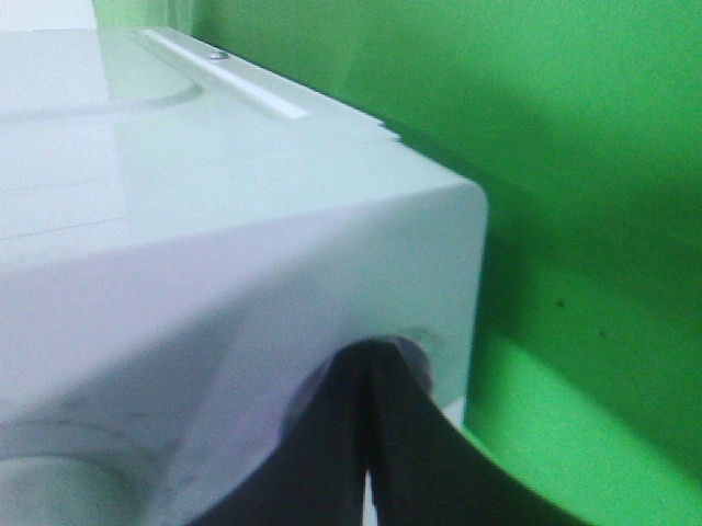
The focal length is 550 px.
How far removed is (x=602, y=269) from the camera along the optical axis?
101mm

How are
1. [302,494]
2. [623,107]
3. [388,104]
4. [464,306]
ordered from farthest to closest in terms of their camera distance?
[388,104] > [464,306] > [623,107] > [302,494]

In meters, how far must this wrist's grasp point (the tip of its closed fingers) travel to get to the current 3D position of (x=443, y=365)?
0.02

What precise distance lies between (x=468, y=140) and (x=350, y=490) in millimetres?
83

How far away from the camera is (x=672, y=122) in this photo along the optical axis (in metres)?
0.08

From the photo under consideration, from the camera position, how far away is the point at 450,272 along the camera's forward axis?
113mm

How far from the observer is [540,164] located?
109 mm

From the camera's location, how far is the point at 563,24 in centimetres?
9.7

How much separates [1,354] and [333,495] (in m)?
0.05

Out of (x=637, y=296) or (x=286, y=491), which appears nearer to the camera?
(x=286, y=491)

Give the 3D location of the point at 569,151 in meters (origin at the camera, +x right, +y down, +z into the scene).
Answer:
(0.040, -0.017, 0.102)

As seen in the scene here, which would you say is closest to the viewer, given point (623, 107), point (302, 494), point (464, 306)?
point (302, 494)

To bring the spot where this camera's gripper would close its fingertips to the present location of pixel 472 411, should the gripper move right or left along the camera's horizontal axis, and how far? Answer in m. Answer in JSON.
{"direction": "right", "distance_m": 0.032}

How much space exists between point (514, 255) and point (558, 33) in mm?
46

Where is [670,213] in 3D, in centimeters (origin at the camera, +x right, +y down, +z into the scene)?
(5.0, -0.5, 8.8)

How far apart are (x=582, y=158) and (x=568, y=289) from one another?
0.03 m

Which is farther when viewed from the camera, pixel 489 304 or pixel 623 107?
pixel 489 304

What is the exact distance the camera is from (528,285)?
0.12 meters

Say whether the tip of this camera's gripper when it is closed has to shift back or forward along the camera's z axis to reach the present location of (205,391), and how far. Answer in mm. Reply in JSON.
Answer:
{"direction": "back", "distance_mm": 28}

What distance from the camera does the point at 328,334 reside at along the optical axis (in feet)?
0.33

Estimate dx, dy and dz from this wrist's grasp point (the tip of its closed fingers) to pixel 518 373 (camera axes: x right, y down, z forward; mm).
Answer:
(38, -1, 7)

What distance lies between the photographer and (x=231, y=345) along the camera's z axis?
93 millimetres

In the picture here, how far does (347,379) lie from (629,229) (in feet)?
0.18

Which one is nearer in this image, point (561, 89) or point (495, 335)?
point (561, 89)

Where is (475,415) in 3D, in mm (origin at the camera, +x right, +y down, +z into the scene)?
(33, 46, 146)

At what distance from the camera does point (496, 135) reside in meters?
0.12

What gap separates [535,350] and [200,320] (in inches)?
2.88
